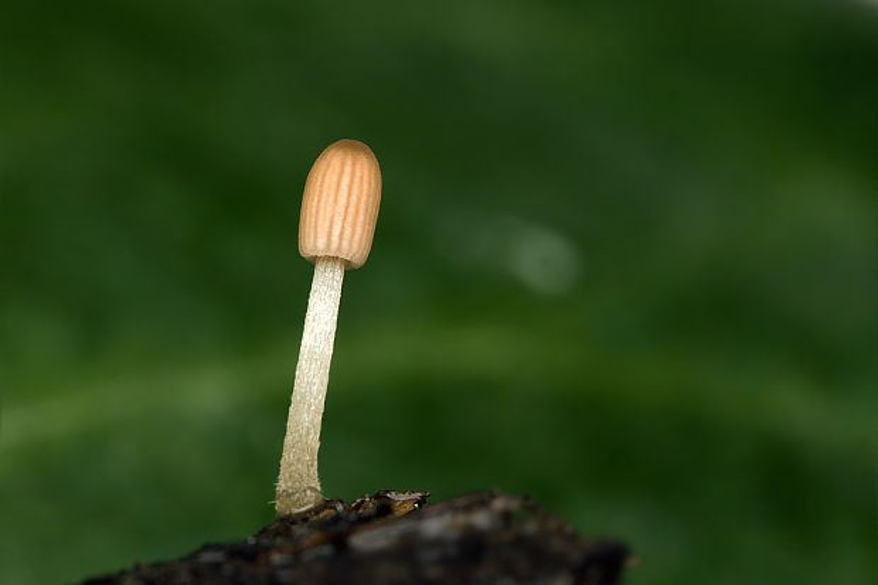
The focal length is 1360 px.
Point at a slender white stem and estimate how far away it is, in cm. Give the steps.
Position in the image: (309, 391)
Edges: (292, 510), (332, 258)
Size in the image = √((332 − 292)² + (510 − 258)²) = 255 px
True size ≈ 1.5 cm
Distance from the camera = focal length × true size ÷ size in the image = 1360 × 1.5 ÷ 255 = 8.0 cm
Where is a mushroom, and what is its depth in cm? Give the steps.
Position in the image: (329, 254)
Edges: (289, 512), (351, 140)
Size in the image = √((351 − 289)² + (512 − 140)²) = 377 px
True size ≈ 2.2 cm
Distance from the camera = focal length × true size ÷ size in the image = 1360 × 2.2 ÷ 377 = 7.9 cm
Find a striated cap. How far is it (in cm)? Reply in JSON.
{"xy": [340, 204], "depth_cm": 7.8}
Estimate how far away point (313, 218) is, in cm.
7.9
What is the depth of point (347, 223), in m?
0.08
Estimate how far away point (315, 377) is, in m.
0.08
